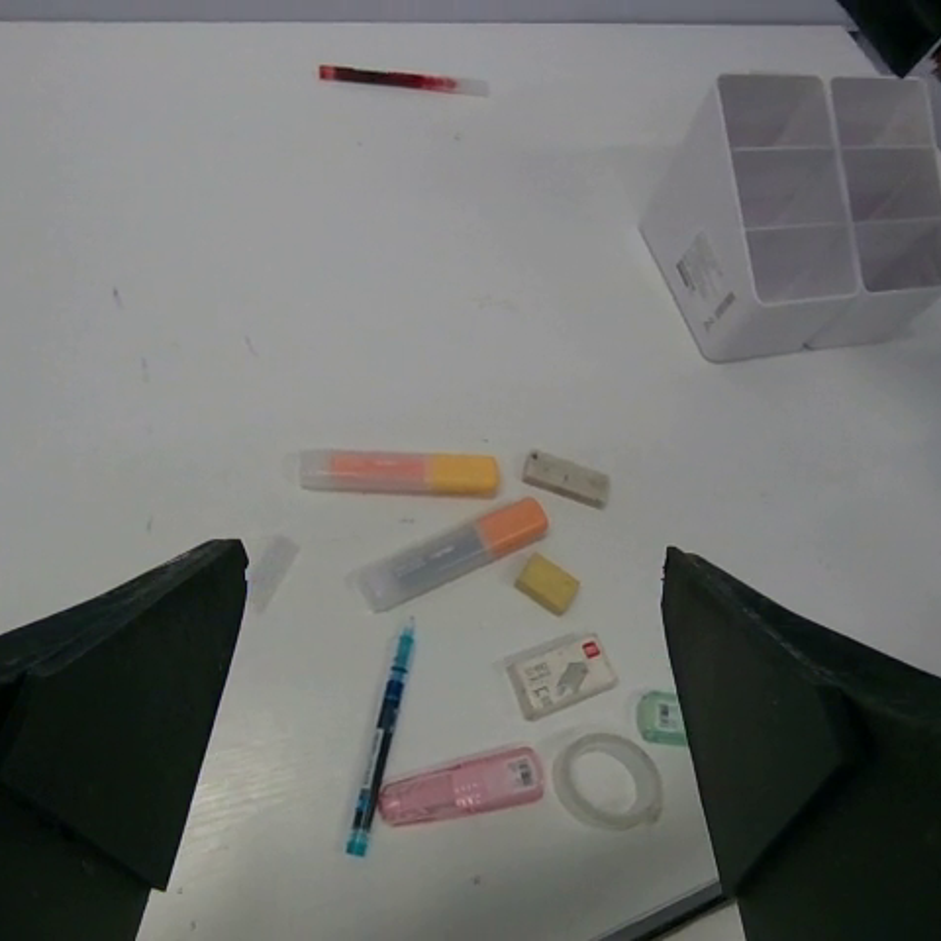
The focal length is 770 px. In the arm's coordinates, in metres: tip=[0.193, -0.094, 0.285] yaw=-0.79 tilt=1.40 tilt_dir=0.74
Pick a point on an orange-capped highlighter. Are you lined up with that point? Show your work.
Orange-capped highlighter: pixel (449, 553)
Where the gripper would land if lowered straight down: (332, 771)
Gap right in the picture ≈ 0.053 m
Gap up in the picture ≈ 0.118 m
Picture right, in the arm's axes = (cos(yaw), sin(yaw)) = (cos(-0.79), sin(-0.79)) = (0.704, -0.710)
Picture up, in the arm's axes = (-sin(yaw), cos(yaw)) = (0.710, 0.704)
Move = gap right × picture right + gap up × picture up = 0.053 × (0.704, -0.710) + 0.118 × (0.710, 0.704) = (0.121, 0.045) m
Target = tip + move = (0.193, -0.094) + (0.121, 0.045) = (0.314, -0.049) m
Distance to move = √(0.121² + 0.045²) = 0.129 m
Lined up (within 0.02 m)? 0.129 ≥ 0.02, so no
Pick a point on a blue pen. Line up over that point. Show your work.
Blue pen: pixel (381, 738)
Where the gripper would land if lowered straight down: (332, 771)
Gap right in the picture ≈ 0.023 m
Gap up in the picture ≈ 0.016 m
Picture right, in the arm's axes = (cos(yaw), sin(yaw)) = (cos(-0.79), sin(-0.79)) = (0.704, -0.710)
Picture up, in the arm's axes = (-sin(yaw), cos(yaw)) = (0.710, 0.704)
Move = gap right × picture right + gap up × picture up = 0.023 × (0.704, -0.710) + 0.016 × (0.710, 0.704) = (0.028, -0.005) m
Target = tip + move = (0.193, -0.094) + (0.028, -0.005) = (0.221, -0.099) m
Distance to move = √(0.028² + (-0.005)²) = 0.028 m
Already lined up (within 0.02 m)? 0.028 ≥ 0.02, so no
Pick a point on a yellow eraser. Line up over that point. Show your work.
Yellow eraser: pixel (545, 585)
Where the gripper would land if lowered straight down: (332, 771)
Gap right in the picture ≈ 0.111 m
Gap up in the picture ≈ 0.106 m
Picture right, in the arm's axes = (cos(yaw), sin(yaw)) = (cos(-0.79), sin(-0.79)) = (0.704, -0.710)
Picture up, in the arm's axes = (-sin(yaw), cos(yaw)) = (0.710, 0.704)
Move = gap right × picture right + gap up × picture up = 0.111 × (0.704, -0.710) + 0.106 × (0.710, 0.704) = (0.153, -0.004) m
Target = tip + move = (0.193, -0.094) + (0.153, -0.004) = (0.346, -0.098) m
Distance to move = √(0.153² + (-0.004)²) = 0.153 m
Already lined up (within 0.02 m)? 0.153 ≥ 0.02, so no
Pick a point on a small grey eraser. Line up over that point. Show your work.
Small grey eraser: pixel (565, 477)
Where the gripper would land if lowered straight down: (332, 771)
Gap right in the picture ≈ 0.126 m
Gap up in the picture ≈ 0.179 m
Picture right, in the arm's axes = (cos(yaw), sin(yaw)) = (cos(-0.79), sin(-0.79)) = (0.704, -0.710)
Picture up, in the arm's axes = (-sin(yaw), cos(yaw)) = (0.710, 0.704)
Move = gap right × picture right + gap up × picture up = 0.126 × (0.704, -0.710) + 0.179 × (0.710, 0.704) = (0.216, 0.037) m
Target = tip + move = (0.193, -0.094) + (0.216, 0.037) = (0.409, -0.057) m
Distance to move = √(0.216² + 0.037²) = 0.219 m
Already lined up (within 0.02 m)? 0.219 ≥ 0.02, so no
